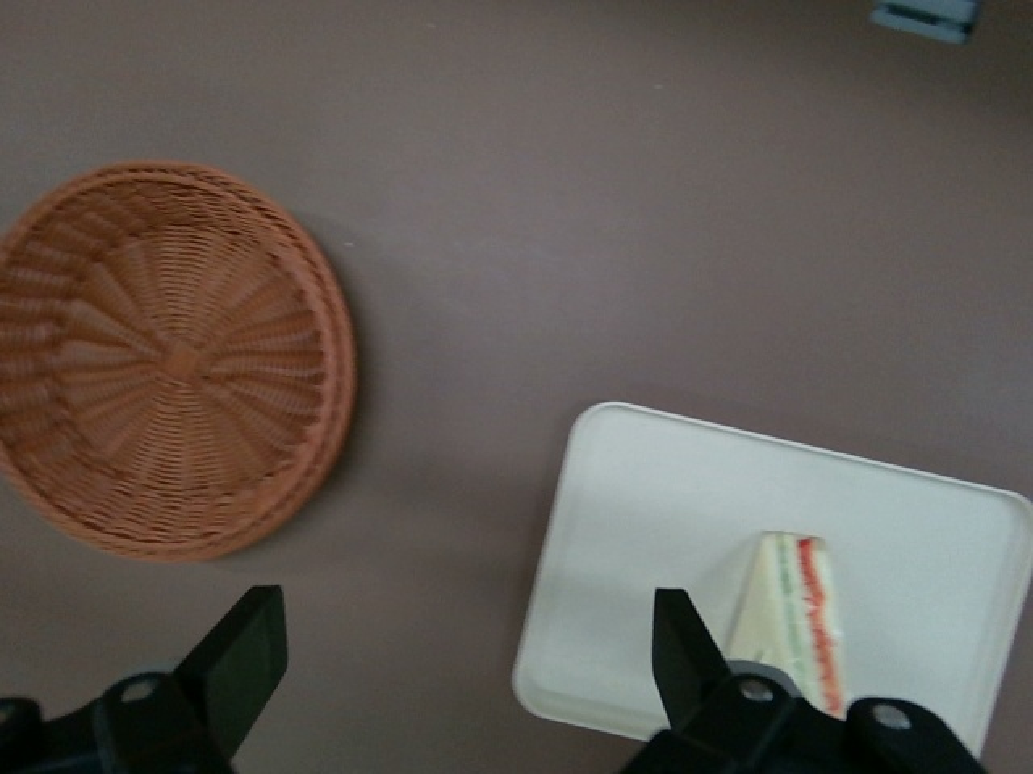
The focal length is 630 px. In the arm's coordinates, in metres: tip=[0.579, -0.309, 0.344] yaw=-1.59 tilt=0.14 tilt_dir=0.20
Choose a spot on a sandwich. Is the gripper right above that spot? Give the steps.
Sandwich: at (794, 620)
Where the gripper would land: (516, 448)
Offset right in the image ≈ 0.203 m
Offset up in the image ≈ -0.122 m
Image right, in the arm's axes = (cos(yaw), sin(yaw)) = (cos(-1.59), sin(-1.59)) = (-0.019, -1.000)
Image up, in the arm's axes = (-sin(yaw), cos(yaw)) = (1.000, -0.019)
Move = offset right · image right + offset up · image up = 0.203 · (-0.019, -1.000) + (-0.122) · (1.000, -0.019) = (-0.126, -0.201) m
Target = tip + move = (0.579, -0.309) + (-0.126, -0.201) = (0.453, -0.510) m
Distance to move = √((-0.126)² + (-0.201)²) = 0.237 m
Lined up (within 0.02 m)? 0.237 ≥ 0.02, so no
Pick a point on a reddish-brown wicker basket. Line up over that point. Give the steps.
Reddish-brown wicker basket: at (163, 357)
Where the gripper would land: (516, 448)
Offset right in the image ≈ -0.278 m
Offset up in the image ≈ 0.076 m
Image right, in the arm's axes = (cos(yaw), sin(yaw)) = (cos(-1.59), sin(-1.59)) = (-0.019, -1.000)
Image up, in the arm's axes = (-sin(yaw), cos(yaw)) = (1.000, -0.019)
Move = offset right · image right + offset up · image up = -0.278 · (-0.019, -1.000) + 0.076 · (1.000, -0.019) = (0.081, 0.277) m
Target = tip + move = (0.579, -0.309) + (0.081, 0.277) = (0.660, -0.032) m
Distance to move = √(0.081² + 0.277²) = 0.289 m
Already lined up (within 0.02 m)? 0.289 ≥ 0.02, so no
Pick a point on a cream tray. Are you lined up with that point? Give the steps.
Cream tray: at (646, 534)
Where the gripper would land: (516, 448)
Offset right in the image ≈ 0.103 m
Offset up in the image ≈ -0.070 m
Image right, in the arm's axes = (cos(yaw), sin(yaw)) = (cos(-1.59), sin(-1.59)) = (-0.019, -1.000)
Image up, in the arm's axes = (-sin(yaw), cos(yaw)) = (1.000, -0.019)
Move = offset right · image right + offset up · image up = 0.103 · (-0.019, -1.000) + (-0.070) · (1.000, -0.019) = (-0.072, -0.102) m
Target = tip + move = (0.579, -0.309) + (-0.072, -0.102) = (0.507, -0.411) m
Distance to move = √((-0.072)² + (-0.102)²) = 0.125 m
Lined up (within 0.02 m)? 0.125 ≥ 0.02, so no
